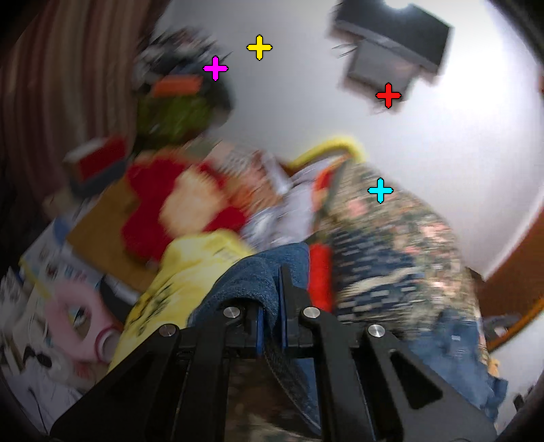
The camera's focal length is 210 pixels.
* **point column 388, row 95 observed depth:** 38.4 inches
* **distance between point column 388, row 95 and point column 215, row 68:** 43.2 inches
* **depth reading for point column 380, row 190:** 22.7 inches
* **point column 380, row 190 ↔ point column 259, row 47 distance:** 47.6 inches
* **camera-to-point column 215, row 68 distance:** 40.7 inches
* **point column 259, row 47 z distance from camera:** 40.5 inches
